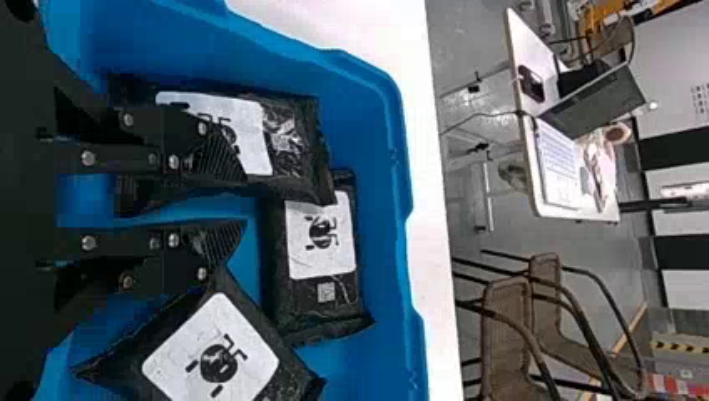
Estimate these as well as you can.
Depth reading at the spot at (320, 366)?
Options: 308 mm | 161 mm
Answer: 308 mm
Where along the depth axis is the spot at (370, 326), counting from the camera?
Options: 535 mm | 308 mm
Answer: 308 mm
Any idea how far the spot at (465, 350) is from the spot at (320, 366)?
Options: 977 mm | 1815 mm | 526 mm | 283 mm
Answer: 1815 mm
Work out how far the spot at (176, 101) is from the camera's viewpoint.
Options: 1875 mm | 922 mm | 453 mm | 223 mm
Answer: 223 mm
Find the real distance, not the image one, between the spot at (413, 156) and the spot at (549, 129).
Options: 801 mm | 1721 mm
Answer: 801 mm
Identify the one closer to the camera: the spot at (107, 331) or the spot at (413, 156).
Options: the spot at (413, 156) | the spot at (107, 331)
Answer: the spot at (107, 331)
Work out how far the spot at (549, 129) is from the camera's viewpoint.
Options: 665 mm | 1067 mm
Answer: 1067 mm
